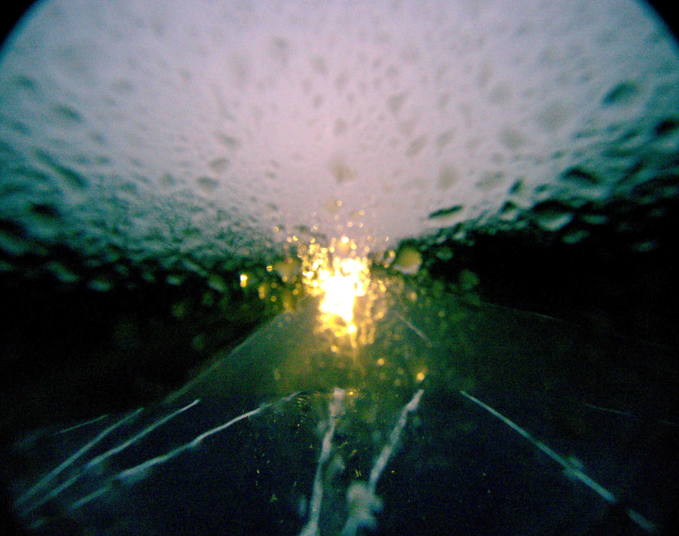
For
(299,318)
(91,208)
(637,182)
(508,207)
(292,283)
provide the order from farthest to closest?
(91,208), (292,283), (508,207), (637,182), (299,318)

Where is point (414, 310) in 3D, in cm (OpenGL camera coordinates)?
(286, -161, -906)

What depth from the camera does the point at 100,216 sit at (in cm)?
3555

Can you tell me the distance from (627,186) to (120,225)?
53.9m

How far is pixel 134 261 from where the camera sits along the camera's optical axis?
1480 cm

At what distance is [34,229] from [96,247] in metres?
6.49

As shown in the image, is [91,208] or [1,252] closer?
[1,252]

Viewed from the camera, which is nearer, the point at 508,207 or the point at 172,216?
the point at 508,207

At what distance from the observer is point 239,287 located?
16840 millimetres

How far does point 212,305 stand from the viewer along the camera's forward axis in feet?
40.2

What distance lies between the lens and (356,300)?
12060 mm

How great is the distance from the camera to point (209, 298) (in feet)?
41.3

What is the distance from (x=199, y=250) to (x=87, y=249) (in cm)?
2225

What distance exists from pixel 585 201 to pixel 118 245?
53664 mm

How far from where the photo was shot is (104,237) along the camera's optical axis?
3668 centimetres

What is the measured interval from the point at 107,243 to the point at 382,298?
4550cm

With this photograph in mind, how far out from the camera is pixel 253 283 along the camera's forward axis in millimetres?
19212

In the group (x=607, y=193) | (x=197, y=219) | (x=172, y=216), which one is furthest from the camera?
(x=197, y=219)

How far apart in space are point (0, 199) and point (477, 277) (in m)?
54.2

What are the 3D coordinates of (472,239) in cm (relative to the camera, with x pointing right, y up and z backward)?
(1087, 228, -1951)

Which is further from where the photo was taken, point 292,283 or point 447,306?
point 292,283

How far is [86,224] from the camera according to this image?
38.0 meters

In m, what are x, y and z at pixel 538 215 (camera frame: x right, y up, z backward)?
(11.58, 3.02, -13.90)
